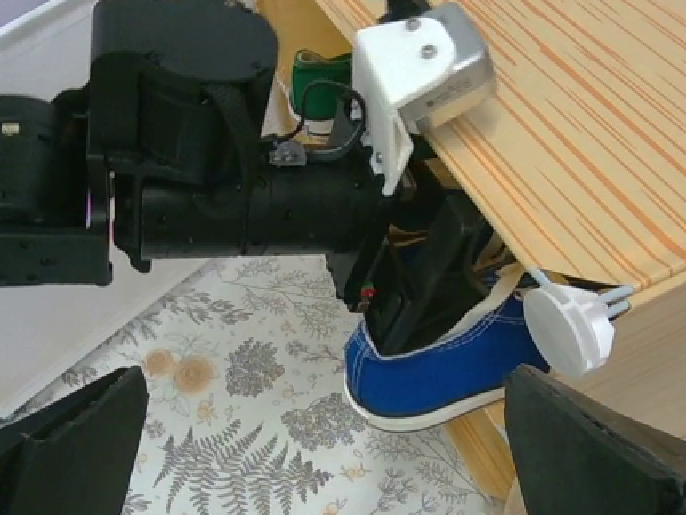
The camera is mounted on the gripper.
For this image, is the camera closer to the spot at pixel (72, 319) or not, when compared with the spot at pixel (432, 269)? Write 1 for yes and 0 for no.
0

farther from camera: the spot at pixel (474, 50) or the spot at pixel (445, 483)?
The more distant is the spot at pixel (445, 483).

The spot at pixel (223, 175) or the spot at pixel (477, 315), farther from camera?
The spot at pixel (477, 315) is more distant.

